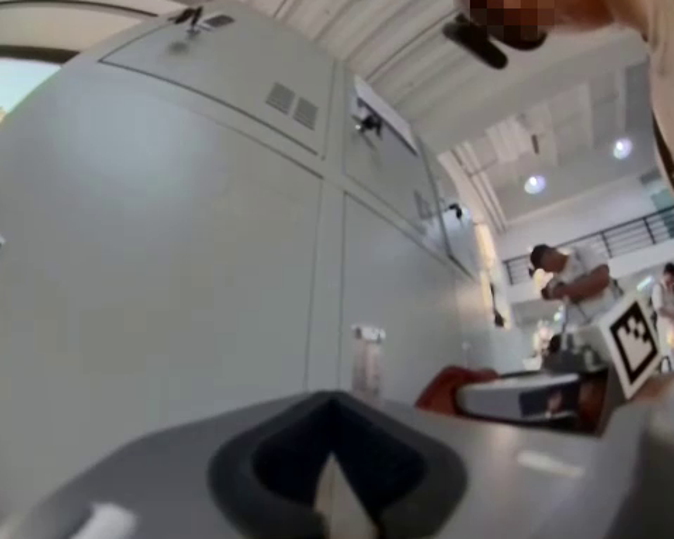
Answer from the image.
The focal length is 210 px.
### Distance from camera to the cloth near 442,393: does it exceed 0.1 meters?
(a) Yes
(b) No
a

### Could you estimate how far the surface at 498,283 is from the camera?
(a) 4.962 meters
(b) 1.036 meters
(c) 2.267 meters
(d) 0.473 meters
a

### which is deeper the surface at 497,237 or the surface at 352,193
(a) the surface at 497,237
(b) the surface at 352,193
a

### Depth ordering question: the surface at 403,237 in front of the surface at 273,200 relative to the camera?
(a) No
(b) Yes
a

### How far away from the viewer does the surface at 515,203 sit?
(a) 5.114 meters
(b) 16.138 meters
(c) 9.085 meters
a

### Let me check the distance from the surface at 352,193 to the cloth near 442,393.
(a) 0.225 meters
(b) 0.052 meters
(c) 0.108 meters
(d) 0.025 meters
a

